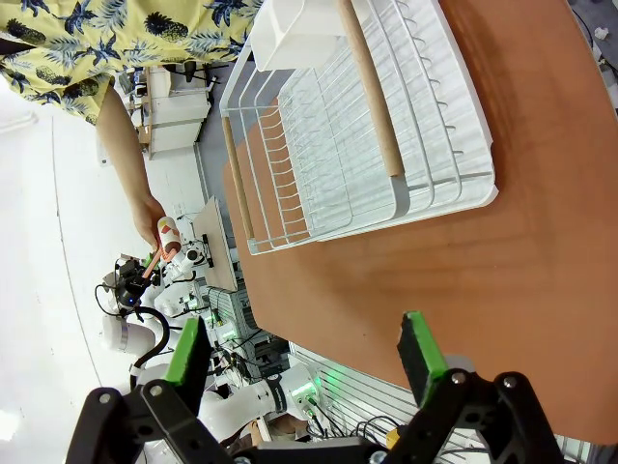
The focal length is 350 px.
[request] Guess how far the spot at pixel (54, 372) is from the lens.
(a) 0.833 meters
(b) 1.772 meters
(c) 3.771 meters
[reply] (c)
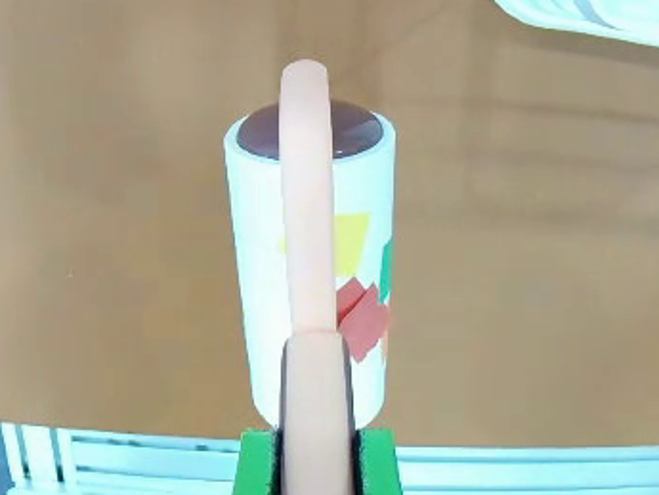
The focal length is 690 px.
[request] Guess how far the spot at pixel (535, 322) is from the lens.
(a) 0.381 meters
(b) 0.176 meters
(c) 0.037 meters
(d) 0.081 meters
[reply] (a)
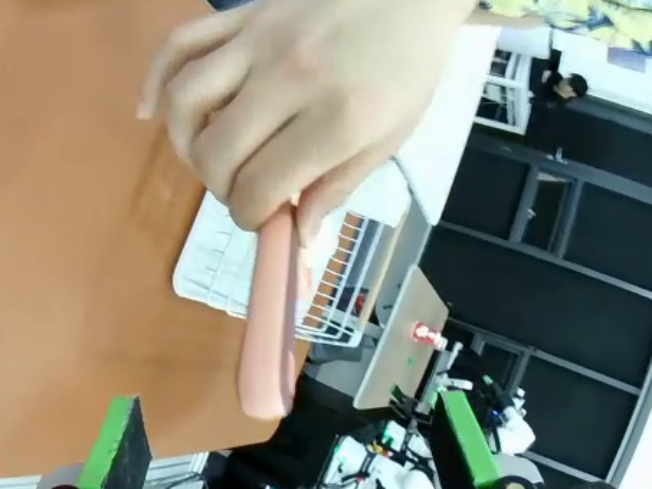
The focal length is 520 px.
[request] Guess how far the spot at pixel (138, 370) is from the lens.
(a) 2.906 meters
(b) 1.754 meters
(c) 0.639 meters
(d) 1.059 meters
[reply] (c)
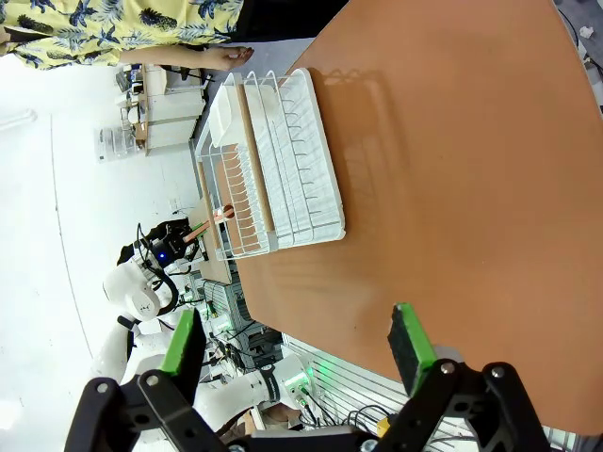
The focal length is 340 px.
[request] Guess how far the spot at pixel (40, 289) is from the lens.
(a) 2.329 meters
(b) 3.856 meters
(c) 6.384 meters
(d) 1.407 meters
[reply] (b)
